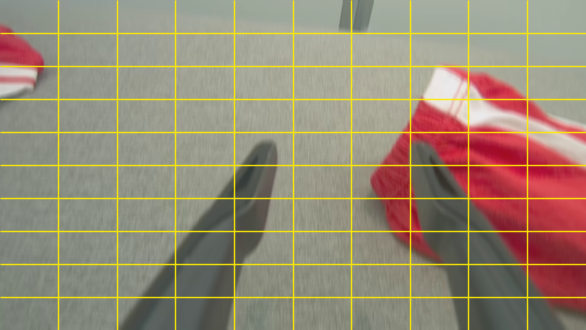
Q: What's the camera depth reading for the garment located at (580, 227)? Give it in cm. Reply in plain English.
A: The z-distance from the camera to the garment located at (580, 227) is 13.8 cm.
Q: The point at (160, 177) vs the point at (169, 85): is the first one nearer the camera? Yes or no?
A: yes
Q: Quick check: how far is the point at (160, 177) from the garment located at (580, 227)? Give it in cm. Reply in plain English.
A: Straight-line distance, the point at (160, 177) to the garment located at (580, 227): 21.6 cm.
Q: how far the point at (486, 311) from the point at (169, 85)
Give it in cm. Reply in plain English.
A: Measured in 3D, the distance from the point at (486, 311) to the point at (169, 85) is 25.6 cm.
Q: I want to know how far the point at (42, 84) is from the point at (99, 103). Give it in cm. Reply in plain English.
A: A string stretched from the point at (42, 84) to the point at (99, 103) would measure 5.3 cm.
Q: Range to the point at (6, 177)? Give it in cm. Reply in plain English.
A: The point at (6, 177) sits 19.6 cm from the camera.
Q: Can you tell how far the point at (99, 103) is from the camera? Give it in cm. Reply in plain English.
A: Seen from the camera, the point at (99, 103) lies at a depth of 24.3 cm.
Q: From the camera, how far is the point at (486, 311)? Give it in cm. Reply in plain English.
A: Along the camera's viewing axis, the point at (486, 311) is 6.1 cm out.
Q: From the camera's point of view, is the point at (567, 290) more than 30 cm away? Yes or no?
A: no
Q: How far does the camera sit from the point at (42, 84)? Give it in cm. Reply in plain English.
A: Judging by eye, the point at (42, 84) is 25.6 cm from the camera.
